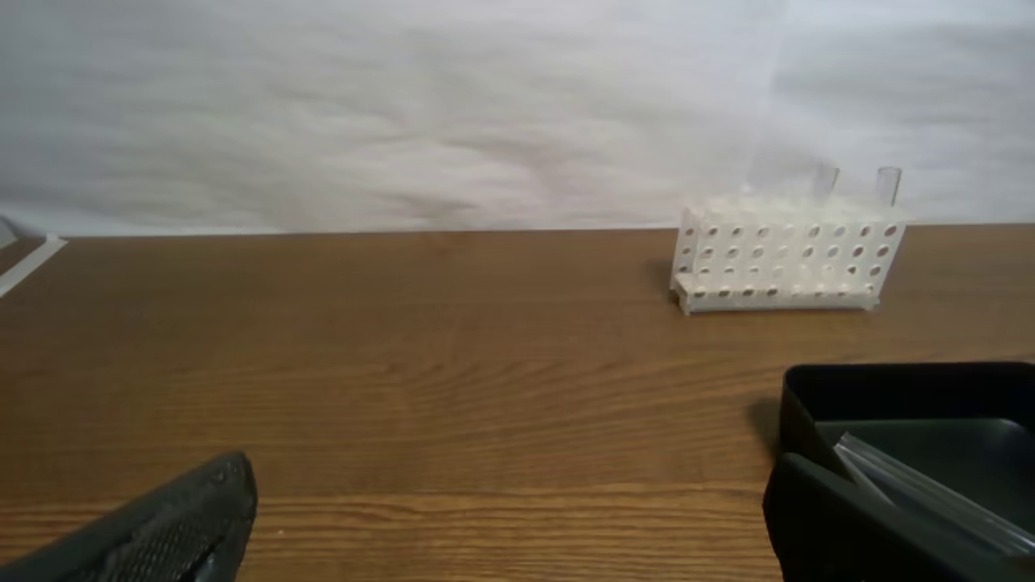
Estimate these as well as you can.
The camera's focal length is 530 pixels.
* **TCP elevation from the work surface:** 7.0 inches
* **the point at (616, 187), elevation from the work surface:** 1.9 inches
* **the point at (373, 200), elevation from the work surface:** 1.5 inches
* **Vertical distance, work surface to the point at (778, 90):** 6.2 inches
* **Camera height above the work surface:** 10.1 inches
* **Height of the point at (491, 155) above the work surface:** 3.5 inches
